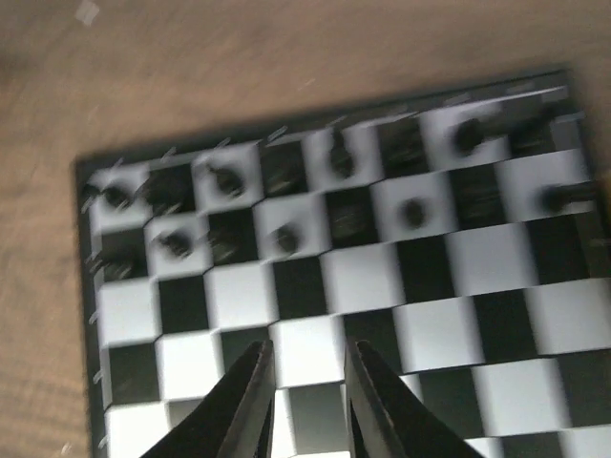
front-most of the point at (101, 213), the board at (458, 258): The board at (458, 258)
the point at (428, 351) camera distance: 17.8 cm
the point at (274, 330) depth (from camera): 18.9 cm
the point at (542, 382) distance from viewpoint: 17.1 cm
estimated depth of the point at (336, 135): 19.7 cm
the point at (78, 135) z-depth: 23.7 cm
